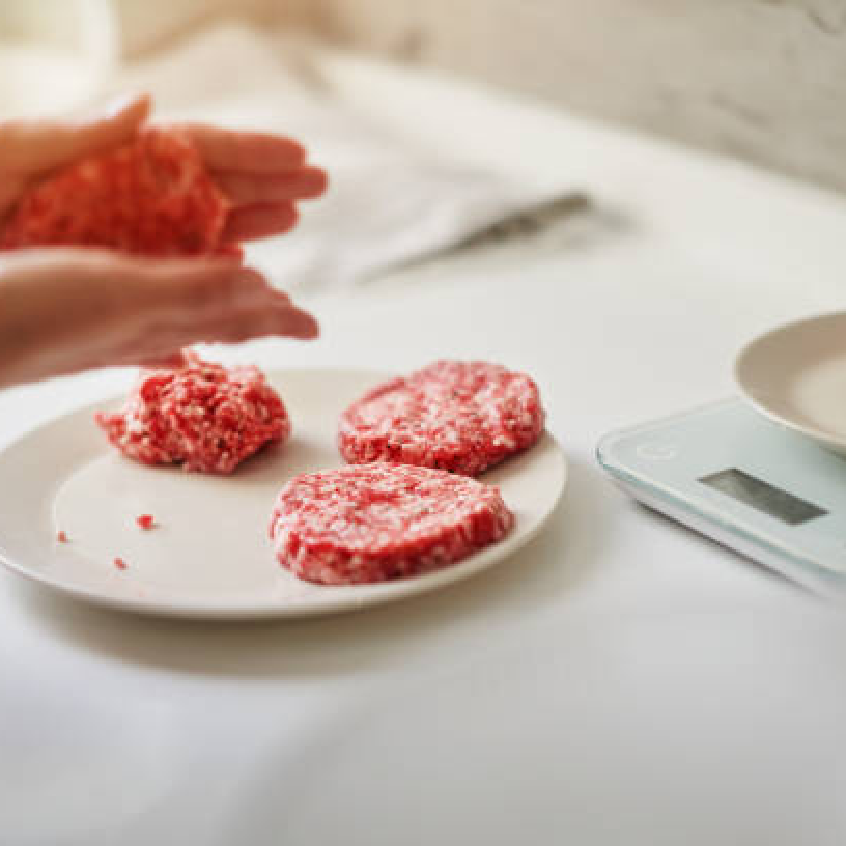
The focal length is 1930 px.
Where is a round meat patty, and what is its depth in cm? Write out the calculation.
Pixel: (382, 521)
Edge pixels: (270, 531), (511, 513)
Size in the image = sqrt((511 - 270)**2 + (531 - 513)**2) = 242 px
True size ~ 9.7 cm
Depth = focal length * true size / size in the image = 1930 * 9.7 / 242 = 77.4 cm
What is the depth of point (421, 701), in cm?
72.8
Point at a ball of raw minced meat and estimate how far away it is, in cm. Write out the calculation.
Pixel: (198, 417)
Edge pixels: (98, 424), (285, 409)
Size in the image = sqrt((285 - 98)**2 + (424 - 409)**2) = 188 px
True size ~ 8.5 cm
Depth = focal length * true size / size in the image = 1930 * 8.5 / 188 = 87.3 cm
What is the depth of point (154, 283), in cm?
72.5
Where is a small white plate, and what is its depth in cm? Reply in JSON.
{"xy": [206, 515], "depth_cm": 83.5}
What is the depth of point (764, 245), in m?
1.125
